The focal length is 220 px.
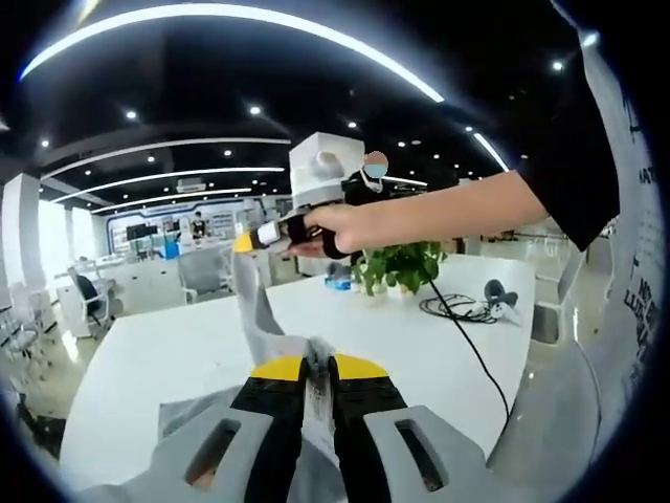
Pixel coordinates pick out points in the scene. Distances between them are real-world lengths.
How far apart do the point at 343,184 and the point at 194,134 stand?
398.4 centimetres

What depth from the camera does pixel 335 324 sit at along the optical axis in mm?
726

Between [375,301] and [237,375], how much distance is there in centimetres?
62.8

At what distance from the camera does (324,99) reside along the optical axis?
2729 millimetres

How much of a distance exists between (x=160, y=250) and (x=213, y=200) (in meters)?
1.981

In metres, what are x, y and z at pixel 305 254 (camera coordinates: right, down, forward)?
(-0.032, -0.002, 0.307)

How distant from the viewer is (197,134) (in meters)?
2.920

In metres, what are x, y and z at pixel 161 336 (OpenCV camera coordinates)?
(-0.608, 0.297, 0.602)

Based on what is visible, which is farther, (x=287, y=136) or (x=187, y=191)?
(x=187, y=191)

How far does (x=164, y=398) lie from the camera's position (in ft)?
1.054

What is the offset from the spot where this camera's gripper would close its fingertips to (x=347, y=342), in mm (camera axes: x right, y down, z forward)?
(57, 200, 485)

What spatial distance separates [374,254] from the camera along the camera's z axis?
0.907m

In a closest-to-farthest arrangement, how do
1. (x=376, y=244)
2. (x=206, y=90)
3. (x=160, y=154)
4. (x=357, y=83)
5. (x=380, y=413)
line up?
(x=380, y=413), (x=376, y=244), (x=206, y=90), (x=357, y=83), (x=160, y=154)

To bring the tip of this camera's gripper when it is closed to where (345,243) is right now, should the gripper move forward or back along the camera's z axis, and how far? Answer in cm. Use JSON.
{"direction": "forward", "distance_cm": 14.3}

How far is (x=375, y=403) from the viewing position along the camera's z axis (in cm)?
6.6

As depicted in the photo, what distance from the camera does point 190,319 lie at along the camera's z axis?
2.541ft

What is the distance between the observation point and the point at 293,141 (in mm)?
3938

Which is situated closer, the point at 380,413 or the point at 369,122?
the point at 380,413

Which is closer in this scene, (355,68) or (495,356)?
(495,356)

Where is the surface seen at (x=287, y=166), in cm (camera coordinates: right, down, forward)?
(-104.7, -228.0, 530.7)

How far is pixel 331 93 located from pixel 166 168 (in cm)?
389.6

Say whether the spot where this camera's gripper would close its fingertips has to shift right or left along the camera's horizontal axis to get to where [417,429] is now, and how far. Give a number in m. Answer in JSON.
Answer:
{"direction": "right", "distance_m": 0.030}

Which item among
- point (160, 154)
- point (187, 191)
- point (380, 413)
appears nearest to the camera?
point (380, 413)

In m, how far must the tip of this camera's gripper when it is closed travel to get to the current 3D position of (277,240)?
0.198

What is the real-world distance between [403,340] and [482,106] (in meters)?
4.013

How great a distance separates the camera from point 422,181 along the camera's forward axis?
16.469 ft

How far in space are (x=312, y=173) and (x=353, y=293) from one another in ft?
2.626
